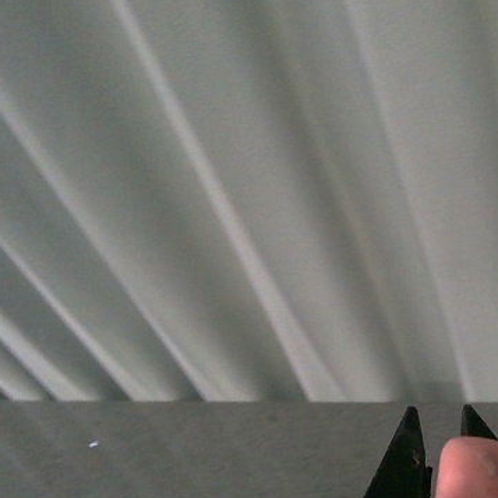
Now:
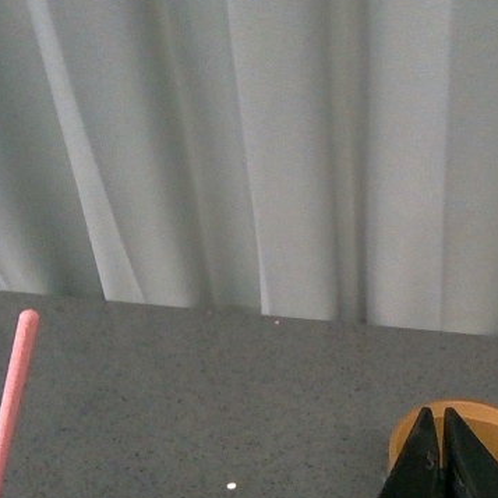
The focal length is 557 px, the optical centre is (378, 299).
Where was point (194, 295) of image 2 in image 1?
[393, 388]
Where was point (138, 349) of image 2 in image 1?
[353, 461]
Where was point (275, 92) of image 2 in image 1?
[451, 200]
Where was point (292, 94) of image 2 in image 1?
[470, 196]
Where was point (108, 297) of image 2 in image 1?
[311, 397]
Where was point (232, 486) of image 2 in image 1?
out of view
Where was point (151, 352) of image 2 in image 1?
[366, 464]
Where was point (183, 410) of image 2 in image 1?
out of view
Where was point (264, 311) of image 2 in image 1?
[467, 397]
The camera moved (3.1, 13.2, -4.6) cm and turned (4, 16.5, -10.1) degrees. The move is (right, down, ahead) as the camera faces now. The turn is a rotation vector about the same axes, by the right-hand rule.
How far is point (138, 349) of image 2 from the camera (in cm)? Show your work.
In image 1: (353, 461)
Lens distortion: small
Corrected for the turn = (353, 461) rotated by (-4, -16.5, 10.1) degrees = (148, 494)
Shift in y = 494 - 349 = 145 px
Pixels from centre = 494 - 299 = 195 px
Depth = (focal length · move down - pixels from centre · move ahead) / shift = (557 · 13.2 - 195 · (-4.6)) / 145 = (7352.4 - (-897)) / 145 = 8249.4 / 145 = 56.9 cm
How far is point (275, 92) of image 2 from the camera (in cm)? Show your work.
In image 1: (451, 200)
Lens distortion: small
Corrected for the turn = (451, 200) rotated by (-4, -16.5, 10.1) degrees = (303, 240)
Shift in y = 240 - 92 = 148 px
Pixels from centre = 240 - 299 = -59 px
Depth = (focal length · move down - pixels from centre · move ahead) / shift = (557 · 13.2 - (-59) · (-4.6)) / 148 = (7352.4 - 271.4) / 148 = 7081 / 148 = 47.8 cm
